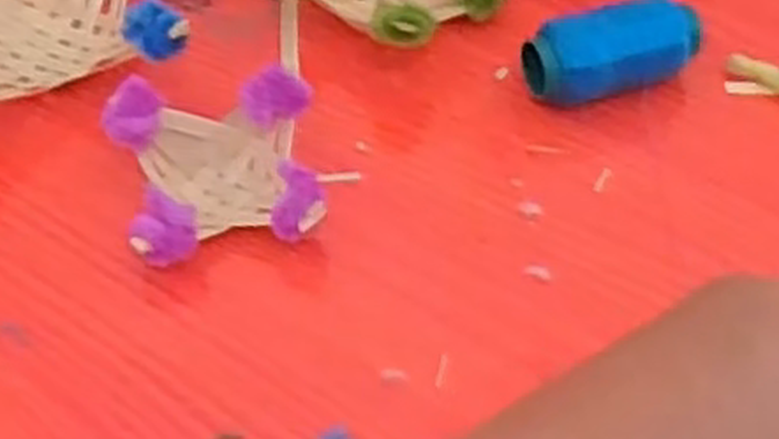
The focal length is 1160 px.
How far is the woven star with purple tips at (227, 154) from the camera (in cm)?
32.9
